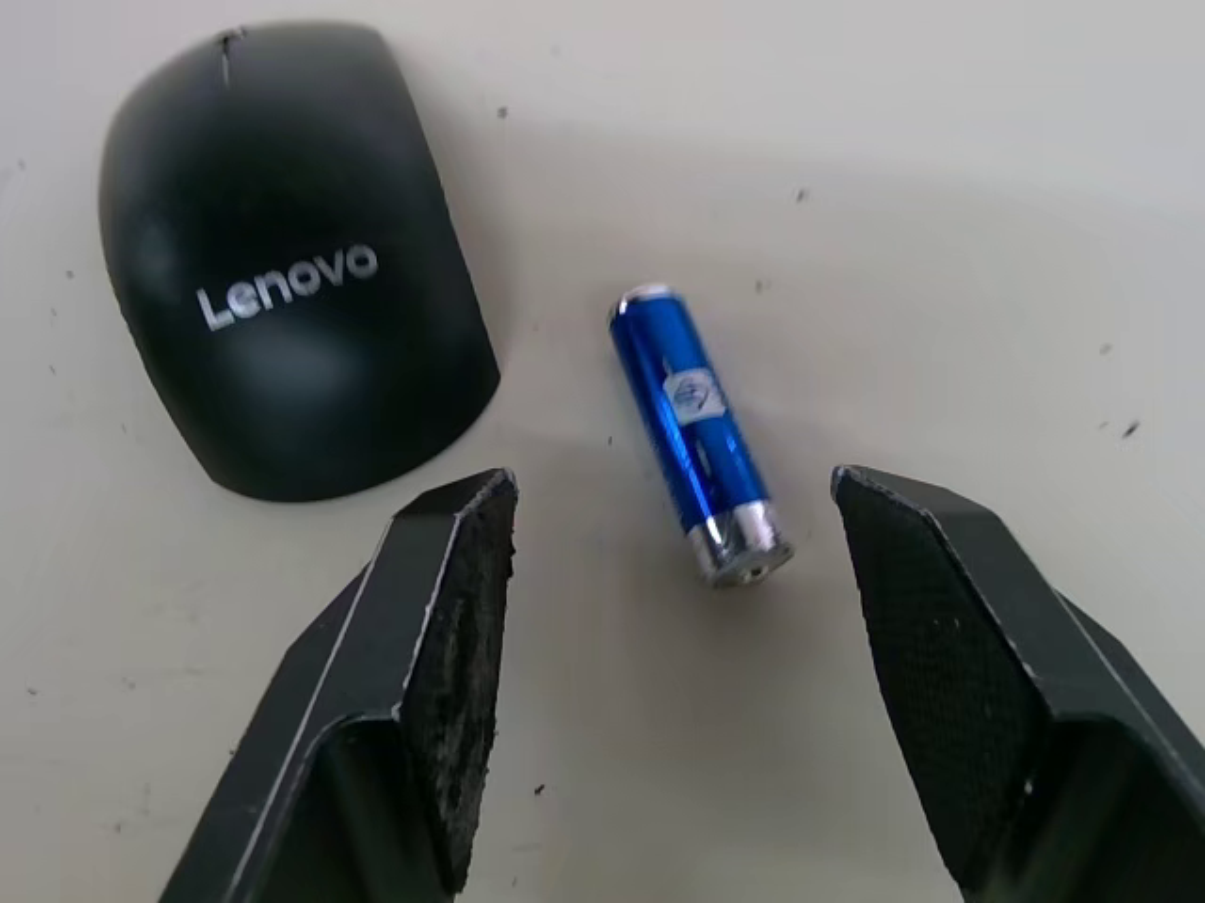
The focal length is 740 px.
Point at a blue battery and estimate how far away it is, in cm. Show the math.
Position in the image: (695, 439)
Edges: (636, 291), (753, 580)
Span in the image = √((753 − 636)² + (580 − 291)²) = 312 px
Actual span ≈ 5.1 cm
Distance from the camera = focal length × actual span / span in the image = 740 × 5.1 / 312 = 12.1 cm
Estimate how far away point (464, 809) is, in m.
0.07
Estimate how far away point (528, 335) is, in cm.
12.8
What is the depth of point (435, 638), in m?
0.06
